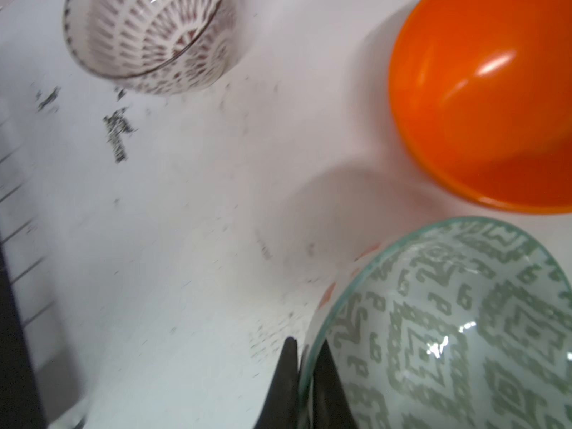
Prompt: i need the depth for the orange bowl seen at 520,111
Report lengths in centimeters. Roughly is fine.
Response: 12

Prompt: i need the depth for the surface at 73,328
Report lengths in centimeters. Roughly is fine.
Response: 20

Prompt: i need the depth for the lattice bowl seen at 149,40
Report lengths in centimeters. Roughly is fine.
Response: 20

